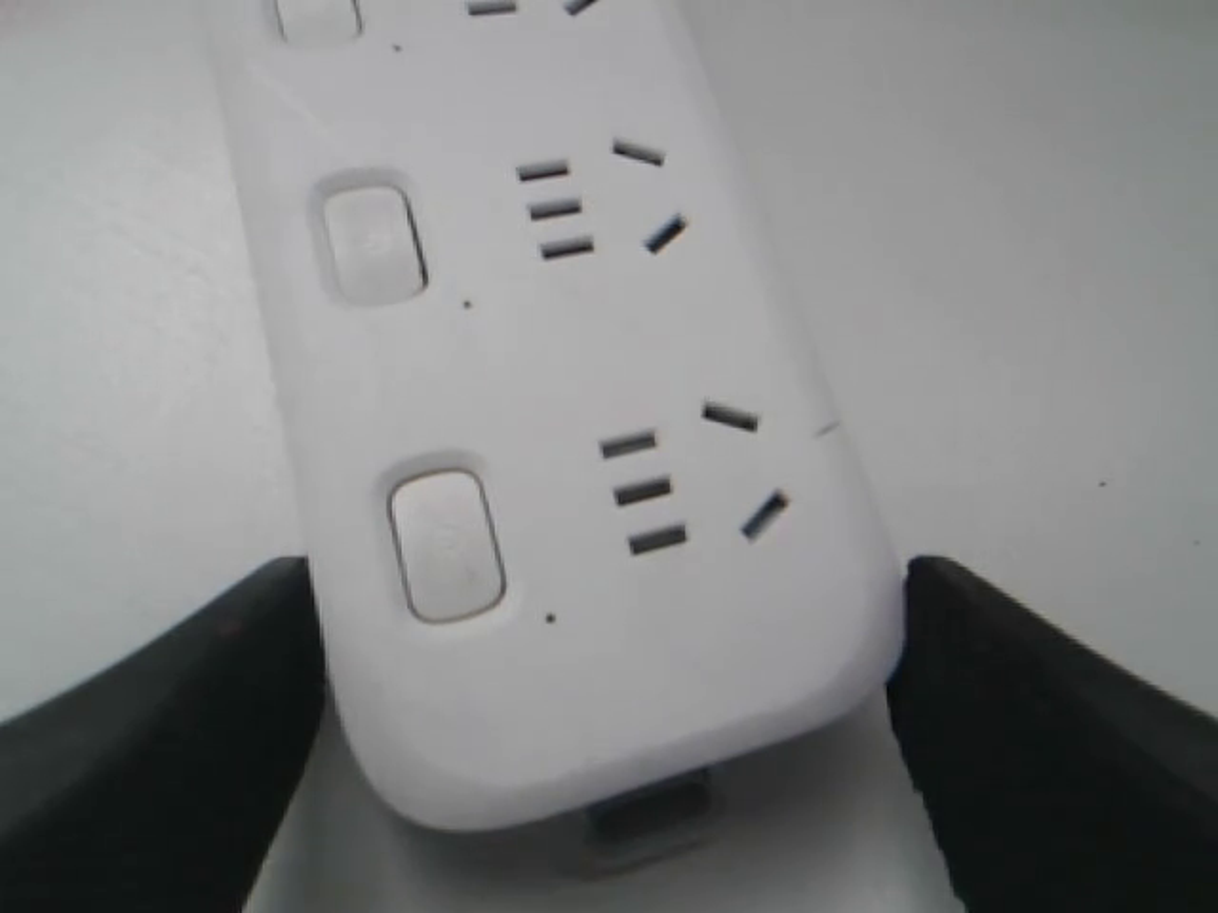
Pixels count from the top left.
- How long is the switch located at [444, 544] from one end to the other in centimeters?
- around 1.6cm
- Looking at this photo, what's the depth of the power strip located at [569, 360] in centimeters?
- around 10.8cm
- What does the switch located at [444, 544] measure across in centimeters?
- around 1.0cm
- Could you tell me how far apart the power strip located at [569, 360] and the switch located at [444, 544] really are in centimeters?
- around 2.5cm
